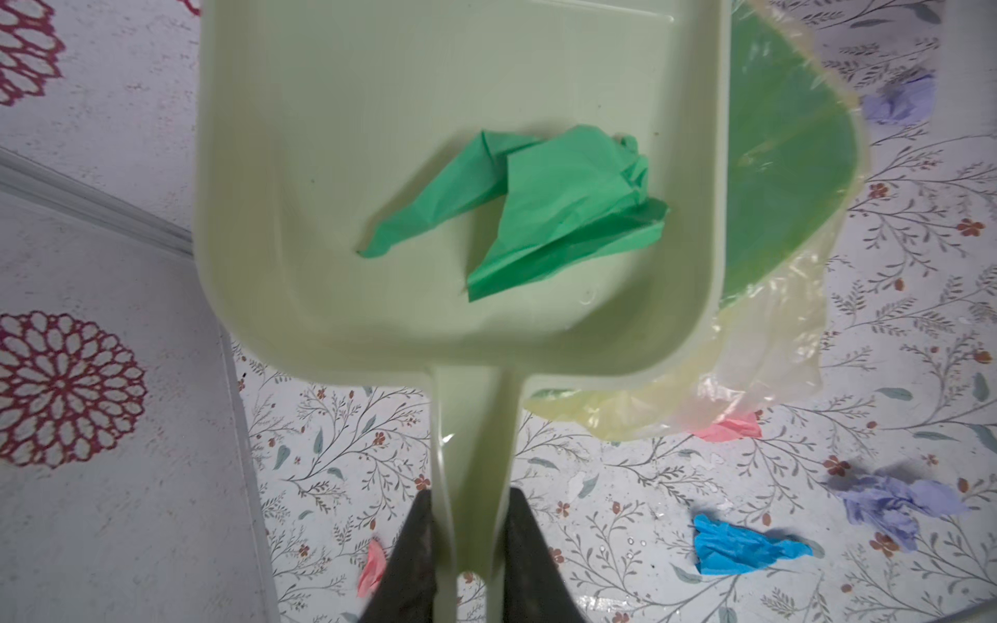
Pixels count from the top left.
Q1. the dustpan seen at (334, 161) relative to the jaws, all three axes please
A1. left 3.7cm, up 7.8cm and forward 4.8cm

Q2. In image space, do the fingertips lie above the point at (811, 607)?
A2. yes

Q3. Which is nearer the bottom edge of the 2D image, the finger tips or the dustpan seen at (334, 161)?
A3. the finger tips

